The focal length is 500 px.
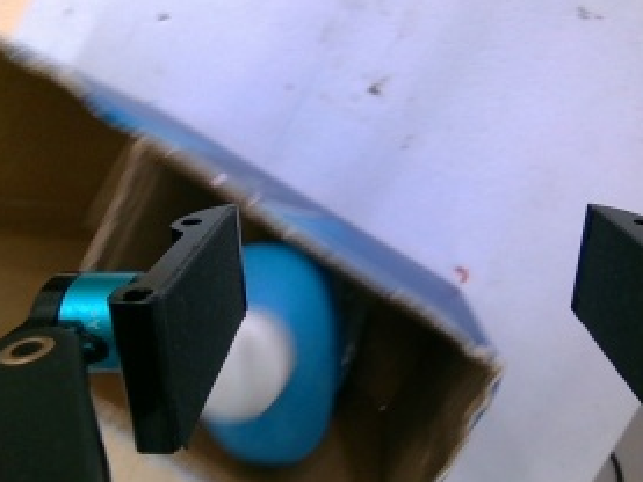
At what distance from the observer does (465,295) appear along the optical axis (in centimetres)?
32.7

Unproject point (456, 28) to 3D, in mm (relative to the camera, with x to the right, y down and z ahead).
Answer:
(88, -139, 318)

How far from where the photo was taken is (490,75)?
316 millimetres

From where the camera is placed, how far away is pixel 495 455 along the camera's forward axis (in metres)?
0.33

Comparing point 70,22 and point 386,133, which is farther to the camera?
point 70,22

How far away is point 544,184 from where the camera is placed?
31.5 cm

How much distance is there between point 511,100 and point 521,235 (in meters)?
0.09

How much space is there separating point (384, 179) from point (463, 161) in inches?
2.09

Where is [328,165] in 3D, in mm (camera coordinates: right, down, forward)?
(5, -51, 336)

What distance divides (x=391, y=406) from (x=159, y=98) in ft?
0.85

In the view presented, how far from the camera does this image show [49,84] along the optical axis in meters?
0.27

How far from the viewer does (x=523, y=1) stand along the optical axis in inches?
12.23

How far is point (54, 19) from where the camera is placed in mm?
362

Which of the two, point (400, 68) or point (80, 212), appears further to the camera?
point (80, 212)

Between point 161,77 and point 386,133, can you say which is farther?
point 161,77

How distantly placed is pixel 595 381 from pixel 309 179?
23.1 centimetres

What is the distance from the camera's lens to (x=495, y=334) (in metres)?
0.33
